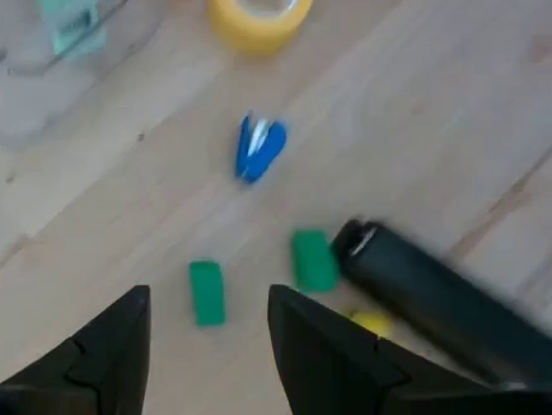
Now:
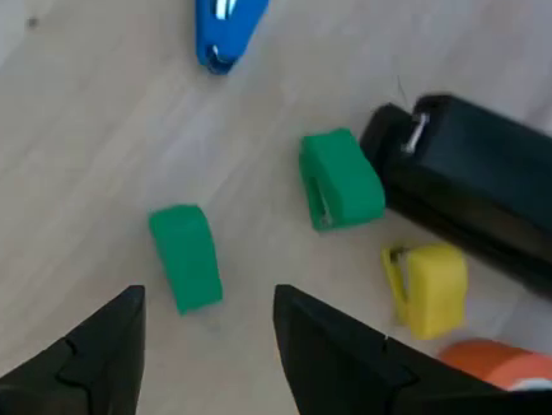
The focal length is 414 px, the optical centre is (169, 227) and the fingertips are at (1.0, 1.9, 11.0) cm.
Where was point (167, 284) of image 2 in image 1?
[192, 308]
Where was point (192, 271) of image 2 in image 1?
[208, 302]
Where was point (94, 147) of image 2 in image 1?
[162, 216]
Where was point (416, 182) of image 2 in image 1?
[357, 273]
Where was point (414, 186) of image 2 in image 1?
[359, 275]
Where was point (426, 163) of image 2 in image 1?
[362, 263]
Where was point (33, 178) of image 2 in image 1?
[123, 230]
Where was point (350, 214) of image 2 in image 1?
[312, 284]
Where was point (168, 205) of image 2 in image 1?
[201, 259]
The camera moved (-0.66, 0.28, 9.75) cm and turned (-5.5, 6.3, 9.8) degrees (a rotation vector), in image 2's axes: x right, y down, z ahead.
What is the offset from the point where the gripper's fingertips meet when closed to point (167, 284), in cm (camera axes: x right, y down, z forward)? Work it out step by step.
In image 1: (192, 308)
Lens distortion: small, but there's too little parallax to triangulate reliably
Depth by eye ≈ 16.0 cm
Right of the camera = (x − centre x) × depth / focal length = (167 − 169) × 16.0 / 414 = -0.1 cm
Down from the camera = (y − centre y) × depth / focal length = (284 − 227) × 16.0 / 414 = 2.2 cm
Offset = (right, down, depth) − fingertips = (-0.1, 2.2, 16.0) − (1.0, 1.9, 11.0) = (-1.1, 0.3, 5.0) cm
Between the fingers? no
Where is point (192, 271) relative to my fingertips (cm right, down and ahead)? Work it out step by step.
In image 1: (208, 302)
Lens distortion: small
Without the rotation = (208, 302) rotated by (5.5, -6.3, -9.8) degrees = (171, 258)
Disparity in x = 171 − 192 = -21 px
Pixels from centre = 171 − 169 = 2 px
Depth = (focal length × move right − pixels from centre × move ahead) / disparity = (414 × (-0.66) − 2 × 9.75) / (-21) = (-273.24 − 19.5) / (-21) = -292.74 / (-21) = 13.9 cm
Right of the camera = (x − centre x) × depth / focal length = (192 − 169) × 13.9 / 414 = 0.8 cm
Down from the camera = (y − centre y) × depth / focal length = (271 − 227) × 13.9 / 414 = 1.5 cm
Offset = (right, down, depth) − fingertips = (0.8, 1.5, 13.9) − (1.0, 1.9, 11.0) = (-0.2, -0.4, 2.9) cm
Between the fingers? no
